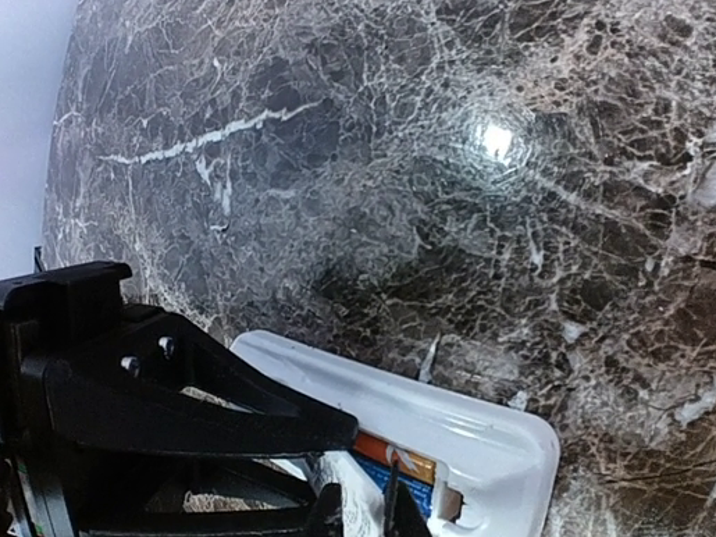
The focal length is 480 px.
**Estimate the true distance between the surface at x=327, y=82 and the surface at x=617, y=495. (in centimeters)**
16.3cm

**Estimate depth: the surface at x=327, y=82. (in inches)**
6.6in

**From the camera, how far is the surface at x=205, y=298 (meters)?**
0.230m

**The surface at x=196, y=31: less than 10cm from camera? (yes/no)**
no

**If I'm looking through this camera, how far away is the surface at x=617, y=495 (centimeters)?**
10.1cm

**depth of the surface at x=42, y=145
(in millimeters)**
537mm

